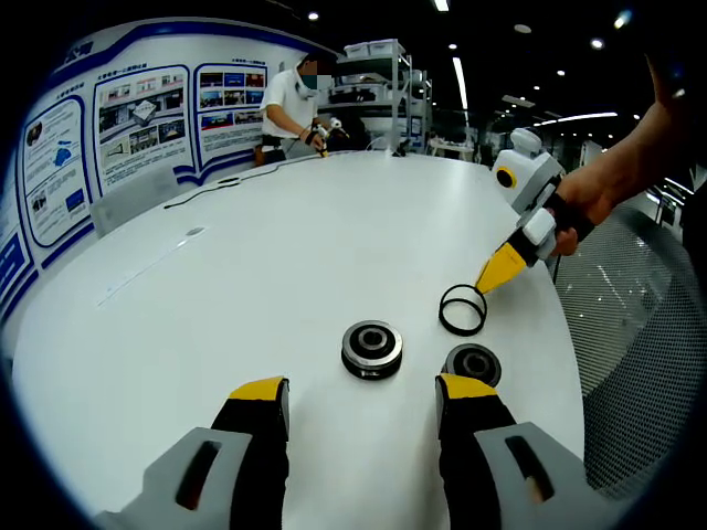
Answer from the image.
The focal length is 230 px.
Along the viewing direction, how far away is the spot at (337, 367)? Answer: 15.9 cm from the camera.
How far is the spot at (474, 117) from where the picture was taken? Answer: Close to 389.1 cm.
Which is nearer in depth, the spot at (276, 166) or the spot at (405, 74)? Answer: The spot at (276, 166).
Quick check: how far is the spot at (474, 117) from the spot at (309, 163)? Answer: roughly 495.4 cm
Find the distance between the spot at (189, 269) and the camera. Answer: Somewhere near 26.6 cm.
how much farther is the spot at (309, 163) compared to the spot at (433, 211) Answer: The gap is 58.1 cm.
From the spot at (433, 211), how far is the spot at (276, 166)? Answer: I get 90.7 cm.
What distance separates the spot at (405, 74) from the spot at (337, 367)? Answer: 327.5 cm
